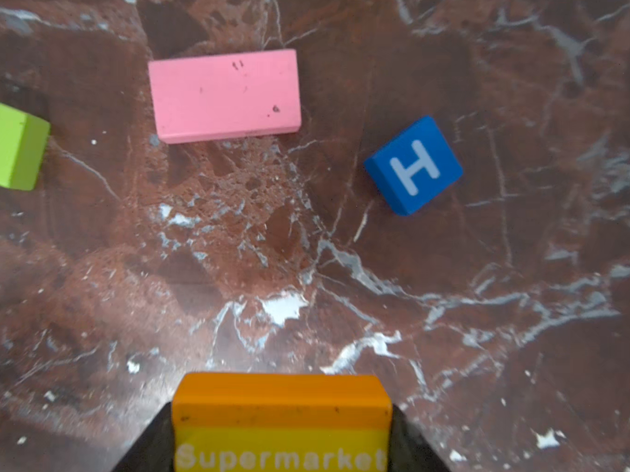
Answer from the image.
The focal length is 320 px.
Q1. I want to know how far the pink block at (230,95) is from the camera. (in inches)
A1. Around 5.1 in.

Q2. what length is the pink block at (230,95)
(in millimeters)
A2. Around 60 mm.

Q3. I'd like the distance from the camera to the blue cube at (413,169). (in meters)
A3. Around 0.136 m.

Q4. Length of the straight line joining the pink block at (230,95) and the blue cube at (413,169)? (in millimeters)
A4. Around 83 mm.

